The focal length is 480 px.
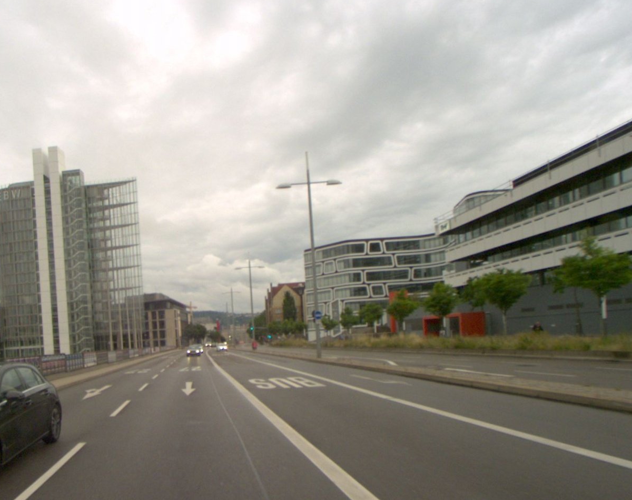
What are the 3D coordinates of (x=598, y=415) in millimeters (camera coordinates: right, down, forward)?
(4786, 3010, 9658)

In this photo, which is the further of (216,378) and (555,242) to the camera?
(555,242)

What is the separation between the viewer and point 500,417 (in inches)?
367

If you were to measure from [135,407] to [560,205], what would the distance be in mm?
56995

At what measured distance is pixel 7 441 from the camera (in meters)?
4.81

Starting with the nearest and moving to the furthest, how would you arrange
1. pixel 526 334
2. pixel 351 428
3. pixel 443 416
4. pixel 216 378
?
pixel 351 428
pixel 443 416
pixel 216 378
pixel 526 334

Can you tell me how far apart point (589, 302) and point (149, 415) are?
57657mm

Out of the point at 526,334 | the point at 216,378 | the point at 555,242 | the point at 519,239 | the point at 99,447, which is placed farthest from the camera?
the point at 519,239

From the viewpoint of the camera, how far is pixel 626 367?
19.9m

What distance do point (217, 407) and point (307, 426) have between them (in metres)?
2.91

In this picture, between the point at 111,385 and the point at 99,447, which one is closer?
the point at 99,447

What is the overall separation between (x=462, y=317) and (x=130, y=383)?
201ft

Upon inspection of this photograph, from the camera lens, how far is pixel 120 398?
13.6 m

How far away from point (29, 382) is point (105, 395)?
28.1 ft

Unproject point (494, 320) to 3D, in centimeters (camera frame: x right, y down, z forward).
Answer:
(2317, 1034, 7423)

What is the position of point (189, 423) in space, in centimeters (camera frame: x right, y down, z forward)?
(-230, 315, 822)

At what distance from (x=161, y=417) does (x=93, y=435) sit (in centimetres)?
225

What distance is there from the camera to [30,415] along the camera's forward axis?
18.6 ft

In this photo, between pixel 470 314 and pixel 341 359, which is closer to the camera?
pixel 341 359

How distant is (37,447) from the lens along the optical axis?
5.93 meters

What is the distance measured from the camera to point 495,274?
128 ft

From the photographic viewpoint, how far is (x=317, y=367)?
21745 millimetres

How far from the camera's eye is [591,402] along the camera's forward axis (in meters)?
10.9
